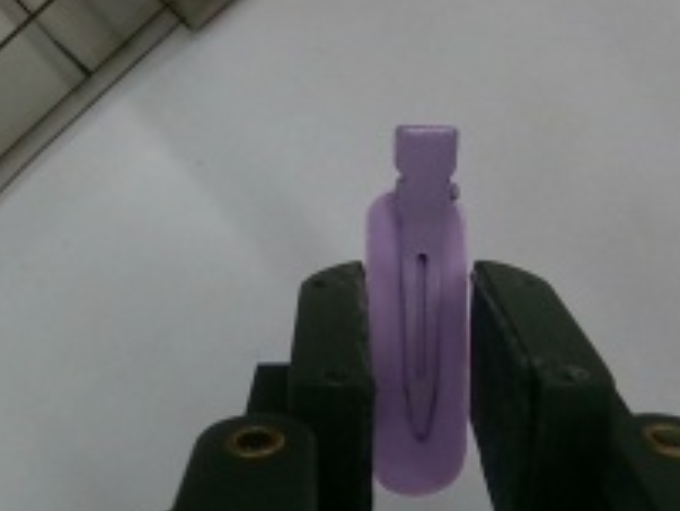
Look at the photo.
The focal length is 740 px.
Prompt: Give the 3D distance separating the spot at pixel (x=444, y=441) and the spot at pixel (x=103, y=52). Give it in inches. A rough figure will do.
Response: About 5 in.

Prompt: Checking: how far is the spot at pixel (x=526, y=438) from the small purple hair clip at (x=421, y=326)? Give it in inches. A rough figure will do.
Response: Approximately 1 in.

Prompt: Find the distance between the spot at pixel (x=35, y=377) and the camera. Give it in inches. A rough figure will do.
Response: It's about 7 in away.

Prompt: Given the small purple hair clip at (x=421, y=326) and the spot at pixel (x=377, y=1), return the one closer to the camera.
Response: The small purple hair clip at (x=421, y=326) is closer.

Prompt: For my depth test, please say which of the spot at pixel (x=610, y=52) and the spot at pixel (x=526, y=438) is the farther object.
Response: The farther one is the spot at pixel (x=610, y=52).

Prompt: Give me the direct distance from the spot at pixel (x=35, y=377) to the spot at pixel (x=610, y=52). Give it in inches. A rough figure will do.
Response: It's about 6 in.

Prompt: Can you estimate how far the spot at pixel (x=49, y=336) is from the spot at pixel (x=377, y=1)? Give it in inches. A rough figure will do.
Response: Somewhere around 4 in.

